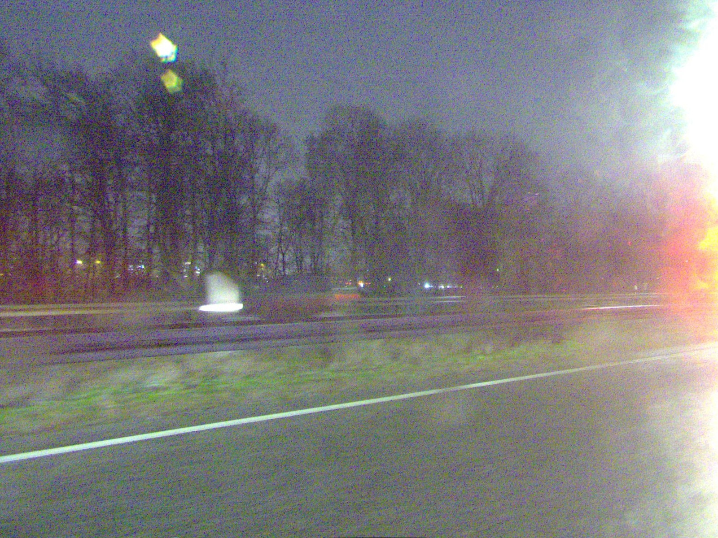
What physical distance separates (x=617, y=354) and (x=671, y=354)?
1.02 m

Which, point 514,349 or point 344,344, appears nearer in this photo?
point 344,344

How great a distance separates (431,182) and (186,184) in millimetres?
17522

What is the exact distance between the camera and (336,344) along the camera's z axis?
7076 millimetres

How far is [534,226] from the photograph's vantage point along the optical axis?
25.3 metres

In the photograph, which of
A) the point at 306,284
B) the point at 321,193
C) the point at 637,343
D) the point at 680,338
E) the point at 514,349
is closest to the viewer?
the point at 514,349

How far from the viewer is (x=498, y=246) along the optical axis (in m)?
27.0

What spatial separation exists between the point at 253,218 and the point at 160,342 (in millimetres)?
23994

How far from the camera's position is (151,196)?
984 inches

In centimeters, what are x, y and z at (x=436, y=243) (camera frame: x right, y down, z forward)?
(480, -150, 2689)

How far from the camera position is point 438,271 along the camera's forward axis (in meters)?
27.3

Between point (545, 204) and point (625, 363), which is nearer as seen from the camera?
point (625, 363)

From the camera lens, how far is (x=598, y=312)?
31.2ft

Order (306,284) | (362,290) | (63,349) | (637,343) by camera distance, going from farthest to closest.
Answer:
(362,290) > (306,284) > (637,343) > (63,349)

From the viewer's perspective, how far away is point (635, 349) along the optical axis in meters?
8.03

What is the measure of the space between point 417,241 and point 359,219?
7692 millimetres

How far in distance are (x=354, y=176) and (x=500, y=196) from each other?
911cm

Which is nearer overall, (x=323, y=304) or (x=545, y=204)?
(x=323, y=304)

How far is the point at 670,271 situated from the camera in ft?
127

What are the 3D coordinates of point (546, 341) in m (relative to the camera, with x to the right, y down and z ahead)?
(3.65, 1.35, 8.41)

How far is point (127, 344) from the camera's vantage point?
527cm

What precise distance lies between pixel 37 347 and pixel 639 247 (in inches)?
2589

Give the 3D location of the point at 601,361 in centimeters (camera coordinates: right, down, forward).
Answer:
(399, 145, 703)
